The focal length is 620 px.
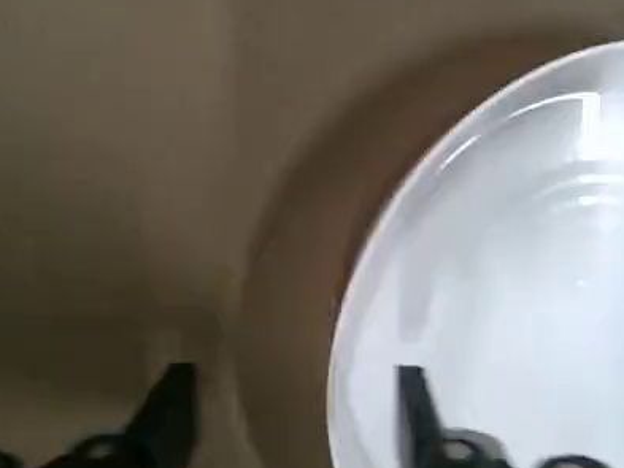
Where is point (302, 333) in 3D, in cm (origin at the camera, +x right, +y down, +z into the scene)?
(-0.3, 2.8, 17.4)

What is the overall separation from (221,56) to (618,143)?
0.371ft

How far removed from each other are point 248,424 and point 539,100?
0.120 metres

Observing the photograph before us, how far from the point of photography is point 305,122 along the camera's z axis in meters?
0.159

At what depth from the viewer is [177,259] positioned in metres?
0.159

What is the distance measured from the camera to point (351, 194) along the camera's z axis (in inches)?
6.59

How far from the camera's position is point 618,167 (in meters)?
0.174

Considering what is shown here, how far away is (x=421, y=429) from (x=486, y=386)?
2.83 inches

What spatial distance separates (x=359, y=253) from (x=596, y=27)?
0.097 m

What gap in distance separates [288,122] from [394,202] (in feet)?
0.111

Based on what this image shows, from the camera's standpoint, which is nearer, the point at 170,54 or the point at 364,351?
the point at 170,54

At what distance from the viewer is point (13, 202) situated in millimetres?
144

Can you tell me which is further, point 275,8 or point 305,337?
point 305,337

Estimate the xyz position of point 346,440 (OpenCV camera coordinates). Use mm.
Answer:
(10, 57, 174)

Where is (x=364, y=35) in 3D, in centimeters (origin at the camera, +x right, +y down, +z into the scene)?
(1.4, -5.2, 15.7)

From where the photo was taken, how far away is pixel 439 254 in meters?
0.168

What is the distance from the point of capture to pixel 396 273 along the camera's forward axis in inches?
6.56

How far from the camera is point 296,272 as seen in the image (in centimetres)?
16.9

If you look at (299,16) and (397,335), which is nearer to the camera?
(299,16)

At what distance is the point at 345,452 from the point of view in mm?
173

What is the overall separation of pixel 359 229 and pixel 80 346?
0.078 meters
